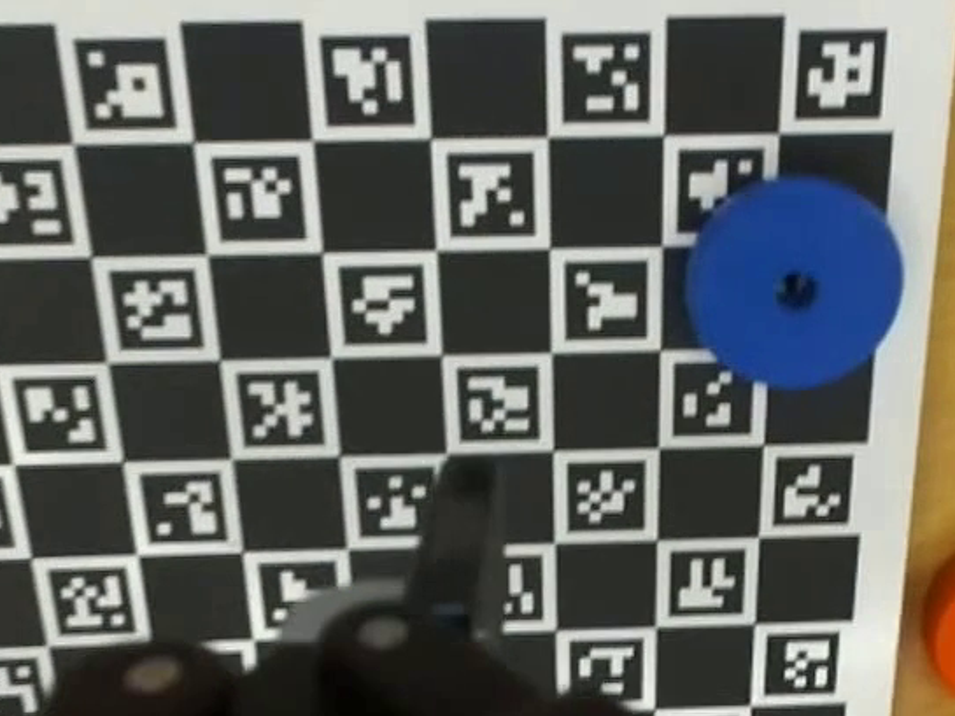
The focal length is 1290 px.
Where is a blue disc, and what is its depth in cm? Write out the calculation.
Position in the image: (794, 256)
Opposite edges: (686, 282), (901, 282)
Apparent size = 901 − 686 = 215 px
Actual size ≈ 3.7 cm
Depth = focal length × actual size / apparent size = 1290 × 3.7 / 215 = 22.2 cm
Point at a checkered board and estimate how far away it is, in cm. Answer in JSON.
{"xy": [32, 270], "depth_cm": 22.5}
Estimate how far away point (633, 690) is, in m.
0.264
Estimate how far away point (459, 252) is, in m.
0.228
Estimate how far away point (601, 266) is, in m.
0.230
